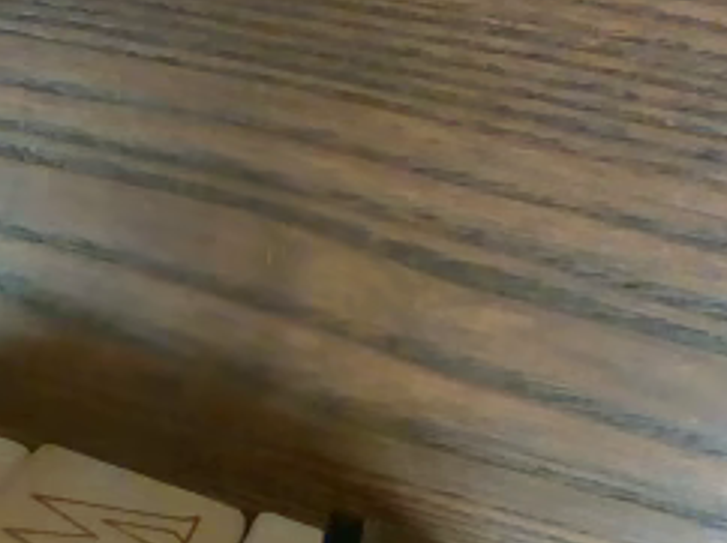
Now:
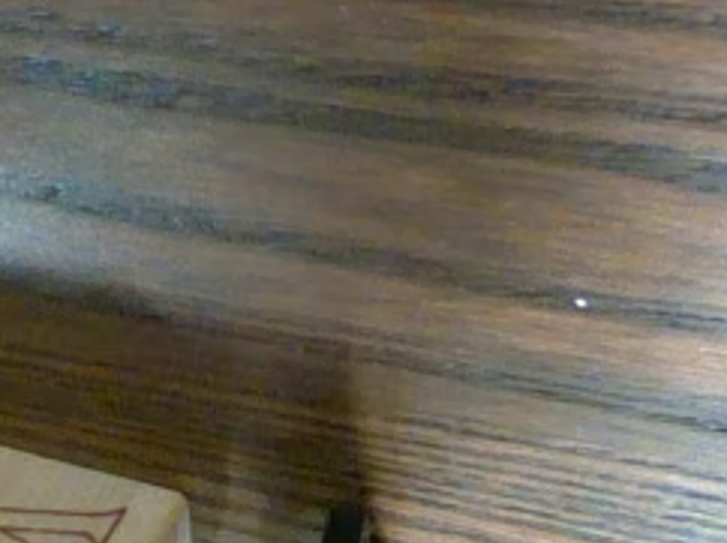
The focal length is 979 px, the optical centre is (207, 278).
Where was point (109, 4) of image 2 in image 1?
[480, 216]
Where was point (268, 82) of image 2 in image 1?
[592, 289]
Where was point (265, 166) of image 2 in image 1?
[572, 347]
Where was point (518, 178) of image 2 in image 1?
out of view
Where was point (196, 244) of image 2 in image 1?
[497, 394]
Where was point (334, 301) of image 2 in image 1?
[600, 450]
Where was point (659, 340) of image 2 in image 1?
out of view
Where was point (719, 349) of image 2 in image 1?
out of view
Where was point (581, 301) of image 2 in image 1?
out of view
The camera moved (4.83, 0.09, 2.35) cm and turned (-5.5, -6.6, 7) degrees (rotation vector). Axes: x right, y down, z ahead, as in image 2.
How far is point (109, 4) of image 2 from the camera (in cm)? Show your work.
Same point in image 1: (480, 216)
Lens distortion: small
Without the rotation = (480, 216) rotated by (5.5, 6.6, -7) degrees = (594, 75)
Parallax in x = 594 - 109 = 485 px
Pixels from centre = 594 - 207 = 387 px
Depth = (focal length * move right - pixels from centre * move ahead) / parallax = (979 * 4.83 - 387 * 2.35) / 485 = (4728.57 - 909.45) / 485 = 3819.12 / 485 = 7.9 cm
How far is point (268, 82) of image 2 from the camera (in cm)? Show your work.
Same point in image 1: (592, 289)
Lens distortion: small
Without the rotation = (592, 289) rotated by (5.5, 6.6, -7) degrees = (724, 136)
Parallax in x = 724 - 268 = 456 px
Pixels from centre = 724 - 207 = 517 px
Depth = (focal length * move right - pixels from centre * move ahead) / parallax = (979 * 4.83 - 517 * 2.35) / 456 = (4728.57 - 1214.95) / 456 = 3513.62 / 456 = 7.7 cm
